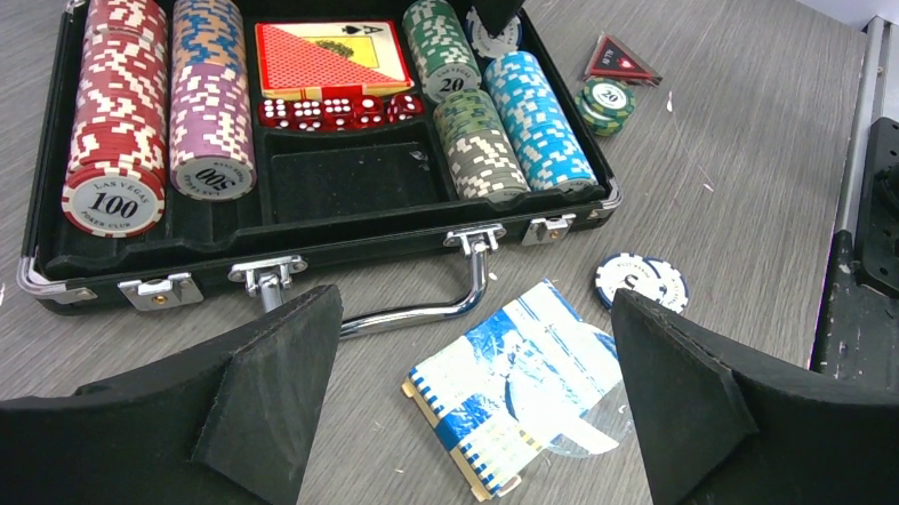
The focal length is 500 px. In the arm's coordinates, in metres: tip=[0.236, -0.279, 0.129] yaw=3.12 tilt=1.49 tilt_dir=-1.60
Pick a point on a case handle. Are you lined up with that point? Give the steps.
Case handle: pixel (424, 312)
Spot straight below the gripper: (444, 395)
Error right in the picture ≈ -0.012 m
Error up in the picture ≈ 0.047 m
Picture right, in the arm's axes = (cos(yaw), sin(yaw)) = (cos(3.12), sin(3.12)) = (-1.000, 0.022)
Picture up, in the arm's axes = (-sin(yaw), cos(yaw)) = (-0.022, -1.000)
Move = error right × picture right + error up × picture up = -0.012 × (-1.000, 0.022) + 0.047 × (-0.022, -1.000) = (0.011, -0.047) m
Target = tip + move = (0.236, -0.279) + (0.011, -0.047) = (0.247, -0.326) m
Length of the move = √(0.011² + (-0.047)²) = 0.048 m
Lined up (within 0.02 m)? 0.048 ≥ 0.02, so no
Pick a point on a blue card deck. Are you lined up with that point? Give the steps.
Blue card deck: pixel (514, 387)
Spot straight below the gripper: (444, 395)
Error right in the picture ≈ 0.033 m
Error up in the picture ≈ 0.006 m
Picture right, in the arm's axes = (cos(yaw), sin(yaw)) = (cos(3.12), sin(3.12)) = (-1.000, 0.022)
Picture up, in the arm's axes = (-sin(yaw), cos(yaw)) = (-0.022, -1.000)
Move = error right × picture right + error up × picture up = 0.033 × (-1.000, 0.022) + 0.006 × (-0.022, -1.000) = (-0.033, -0.005) m
Target = tip + move = (0.236, -0.279) + (-0.033, -0.005) = (0.203, -0.284) m
Length of the move = √((-0.033)² + (-0.005)²) = 0.033 m
Lined up (within 0.02 m)? 0.033 ≥ 0.02, so no
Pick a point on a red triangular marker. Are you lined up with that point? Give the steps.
Red triangular marker: pixel (620, 59)
Spot straight below the gripper: (444, 395)
Error right in the picture ≈ 0.136 m
Error up in the picture ≈ 0.291 m
Picture right, in the arm's axes = (cos(yaw), sin(yaw)) = (cos(3.12), sin(3.12)) = (-1.000, 0.022)
Picture up, in the arm's axes = (-sin(yaw), cos(yaw)) = (-0.022, -1.000)
Move = error right × picture right + error up × picture up = 0.136 × (-1.000, 0.022) + 0.291 × (-0.022, -1.000) = (-0.142, -0.288) m
Target = tip + move = (0.236, -0.279) + (-0.142, -0.288) = (0.094, -0.567) m
Length of the move = √((-0.142)² + (-0.288)²) = 0.321 m
Lined up (within 0.02 m)? 0.321 ≥ 0.02, so no
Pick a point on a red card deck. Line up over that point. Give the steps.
Red card deck: pixel (332, 56)
Spot straight below the gripper: (444, 395)
Error right in the picture ≈ -0.084 m
Error up in the picture ≈ 0.210 m
Picture right, in the arm's axes = (cos(yaw), sin(yaw)) = (cos(3.12), sin(3.12)) = (-1.000, 0.022)
Picture up, in the arm's axes = (-sin(yaw), cos(yaw)) = (-0.022, -1.000)
Move = error right × picture right + error up × picture up = -0.084 × (-1.000, 0.022) + 0.210 × (-0.022, -1.000) = (0.079, -0.212) m
Target = tip + move = (0.236, -0.279) + (0.079, -0.212) = (0.315, -0.491) m
Length of the move = √(0.079² + (-0.212)²) = 0.226 m
Already lined up (within 0.02 m)? 0.226 ≥ 0.02, so no
